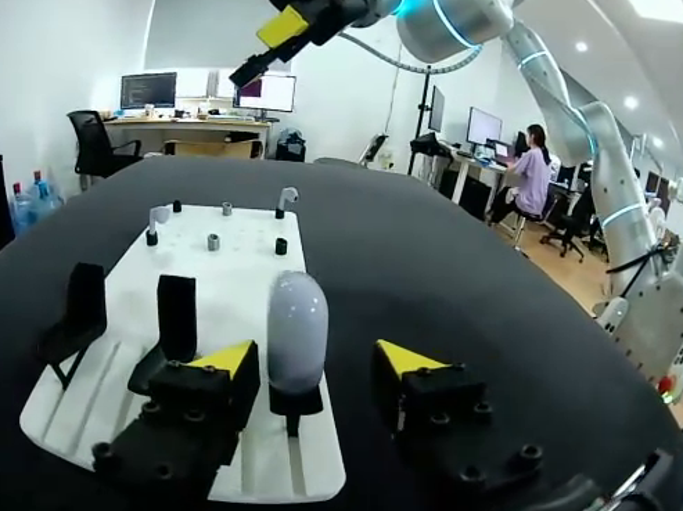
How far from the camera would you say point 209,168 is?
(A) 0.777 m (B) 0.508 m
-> B
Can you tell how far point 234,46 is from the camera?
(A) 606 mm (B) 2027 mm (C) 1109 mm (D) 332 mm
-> B
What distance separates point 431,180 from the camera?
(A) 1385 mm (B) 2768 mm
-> B
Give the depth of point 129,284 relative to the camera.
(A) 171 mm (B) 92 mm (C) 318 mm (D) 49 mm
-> A
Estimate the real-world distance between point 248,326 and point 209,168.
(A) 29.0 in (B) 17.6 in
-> B
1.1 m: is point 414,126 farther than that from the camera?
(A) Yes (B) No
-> A
